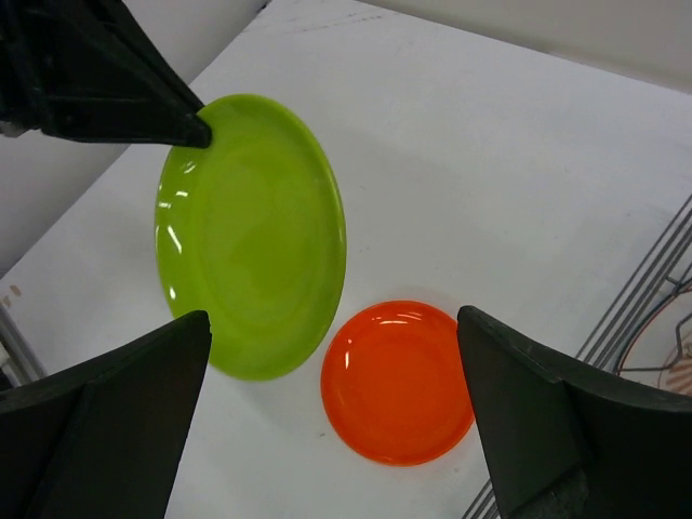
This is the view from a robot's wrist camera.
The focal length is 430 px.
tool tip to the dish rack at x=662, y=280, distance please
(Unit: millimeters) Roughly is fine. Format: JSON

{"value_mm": 368}

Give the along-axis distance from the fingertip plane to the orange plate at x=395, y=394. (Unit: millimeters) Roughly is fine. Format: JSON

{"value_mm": 80}

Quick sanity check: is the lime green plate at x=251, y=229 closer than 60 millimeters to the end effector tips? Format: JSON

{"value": false}

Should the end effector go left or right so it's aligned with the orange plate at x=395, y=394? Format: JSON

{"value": "right"}

